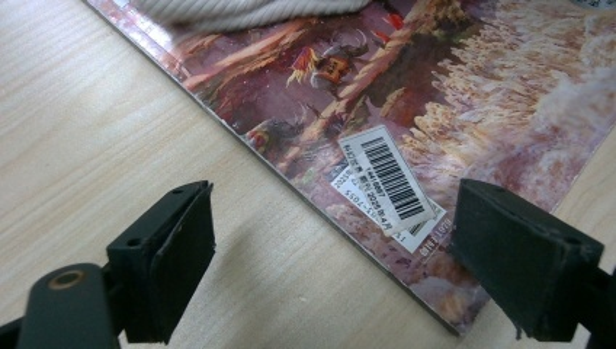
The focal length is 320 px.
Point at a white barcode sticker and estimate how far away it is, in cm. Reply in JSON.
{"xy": [390, 188], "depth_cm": 11.1}
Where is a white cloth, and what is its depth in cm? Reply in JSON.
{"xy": [217, 15], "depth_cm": 15.0}
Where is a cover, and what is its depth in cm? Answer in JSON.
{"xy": [481, 76], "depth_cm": 12.9}
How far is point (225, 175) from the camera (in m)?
0.125
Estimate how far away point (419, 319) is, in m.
0.099
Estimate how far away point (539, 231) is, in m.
0.062
